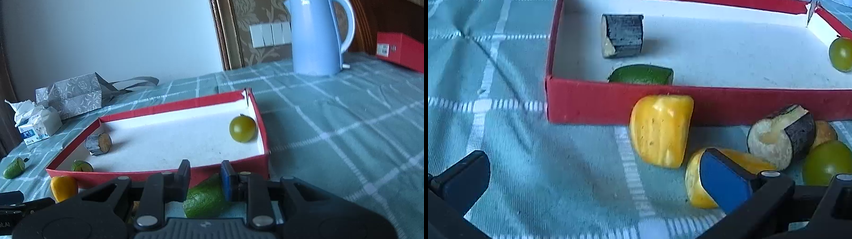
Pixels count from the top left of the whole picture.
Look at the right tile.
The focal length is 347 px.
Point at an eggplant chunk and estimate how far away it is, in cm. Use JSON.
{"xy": [622, 35], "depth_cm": 26.8}
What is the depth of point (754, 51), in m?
0.316
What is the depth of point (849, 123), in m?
0.227
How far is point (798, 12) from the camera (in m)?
0.378
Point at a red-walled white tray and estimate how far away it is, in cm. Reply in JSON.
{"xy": [709, 99], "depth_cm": 20.4}
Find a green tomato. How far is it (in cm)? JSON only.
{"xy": [842, 53], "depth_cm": 28.4}
